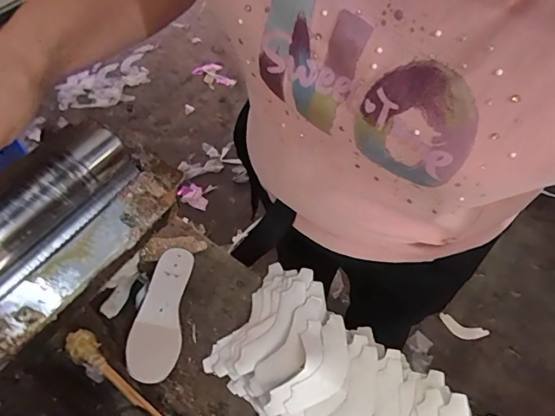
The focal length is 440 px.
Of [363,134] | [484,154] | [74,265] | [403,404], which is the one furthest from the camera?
[403,404]

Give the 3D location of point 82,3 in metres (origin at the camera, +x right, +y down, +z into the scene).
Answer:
(-0.133, -0.140, 0.310)

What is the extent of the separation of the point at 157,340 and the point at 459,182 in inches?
15.04

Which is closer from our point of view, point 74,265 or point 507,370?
point 74,265

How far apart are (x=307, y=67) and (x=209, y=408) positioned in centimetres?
37.6

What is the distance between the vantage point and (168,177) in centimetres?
35.6

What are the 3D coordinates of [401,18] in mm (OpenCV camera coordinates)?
(61, -92, 208)

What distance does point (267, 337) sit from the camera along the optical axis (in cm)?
48.4

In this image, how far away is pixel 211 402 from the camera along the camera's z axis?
470mm

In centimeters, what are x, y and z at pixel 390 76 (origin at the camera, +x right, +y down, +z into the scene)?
(5.8, -6.7, 21.7)

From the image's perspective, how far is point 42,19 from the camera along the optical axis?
0.969ft

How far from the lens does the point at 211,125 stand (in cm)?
166.4

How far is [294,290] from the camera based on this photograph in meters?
0.507

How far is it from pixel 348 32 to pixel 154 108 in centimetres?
164.0

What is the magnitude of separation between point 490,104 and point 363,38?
72 mm

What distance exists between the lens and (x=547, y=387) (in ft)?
3.538

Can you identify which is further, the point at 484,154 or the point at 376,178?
the point at 376,178

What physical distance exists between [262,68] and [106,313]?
36.6cm

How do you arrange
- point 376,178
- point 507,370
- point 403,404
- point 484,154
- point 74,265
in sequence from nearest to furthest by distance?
point 484,154 → point 376,178 → point 74,265 → point 403,404 → point 507,370

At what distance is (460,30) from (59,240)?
0.991ft

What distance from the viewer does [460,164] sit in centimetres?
21.6

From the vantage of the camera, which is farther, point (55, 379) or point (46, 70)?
point (55, 379)

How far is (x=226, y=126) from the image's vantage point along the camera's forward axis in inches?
65.00
